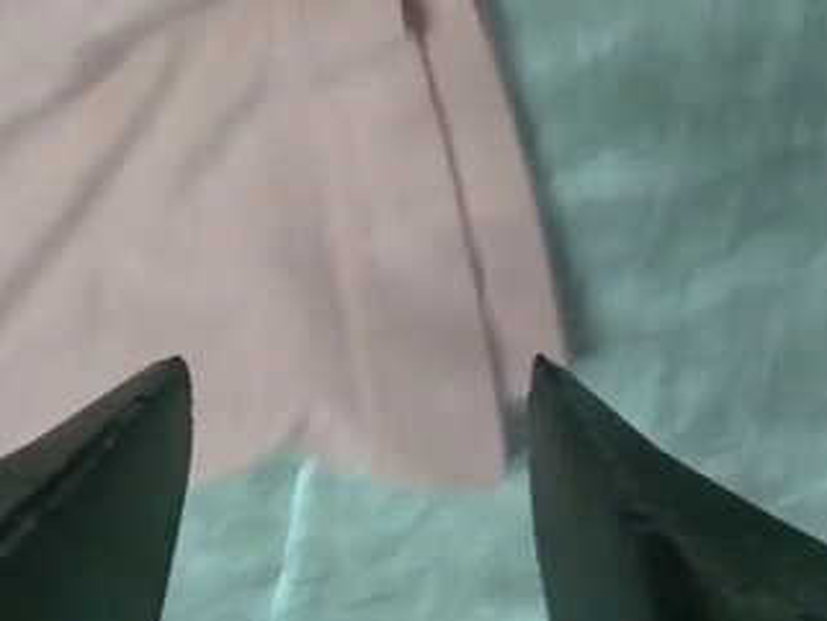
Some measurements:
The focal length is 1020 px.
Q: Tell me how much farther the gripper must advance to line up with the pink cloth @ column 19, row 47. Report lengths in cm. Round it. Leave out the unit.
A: 10
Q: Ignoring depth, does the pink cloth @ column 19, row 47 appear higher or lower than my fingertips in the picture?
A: higher
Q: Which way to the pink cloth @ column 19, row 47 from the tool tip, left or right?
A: left
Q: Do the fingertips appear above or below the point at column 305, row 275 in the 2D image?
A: below
